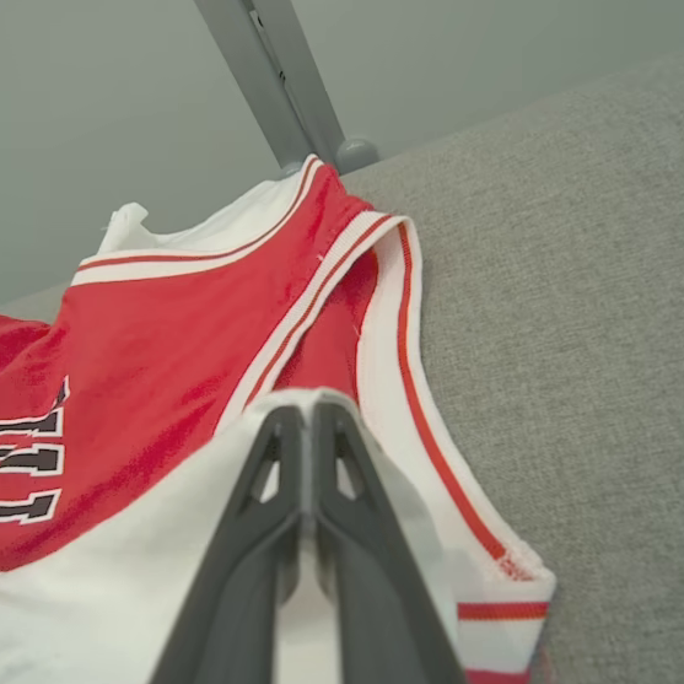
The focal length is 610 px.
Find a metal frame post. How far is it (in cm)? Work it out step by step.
Pixel: (262, 57)
Edges: (228, 67), (301, 29)
Span in the image = sqrt((301 - 228)**2 + (67 - 29)**2) = 82 px
Real span ~ 7.2 cm
Depth = focal length * real span / span in the image = 610 * 7.2 / 82 = 53.6 cm
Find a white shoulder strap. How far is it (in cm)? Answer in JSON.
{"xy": [114, 598], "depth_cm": 14.3}
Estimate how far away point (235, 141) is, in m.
0.60
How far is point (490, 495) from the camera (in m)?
0.16
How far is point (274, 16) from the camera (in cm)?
51.2
